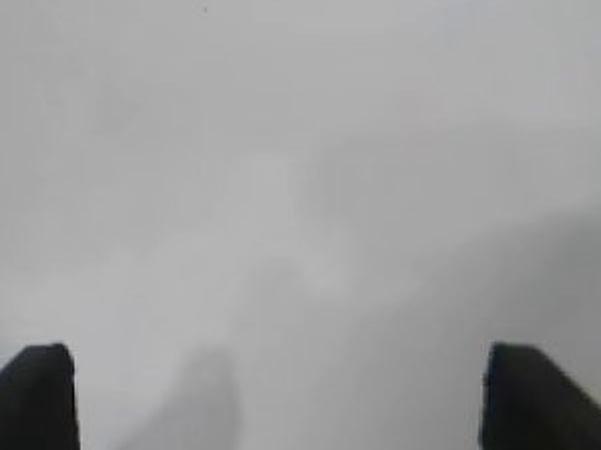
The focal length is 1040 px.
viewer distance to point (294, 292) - 26 centimetres.
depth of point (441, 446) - 26 centimetres.
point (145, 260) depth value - 25 centimetres.
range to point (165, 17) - 27 centimetres.
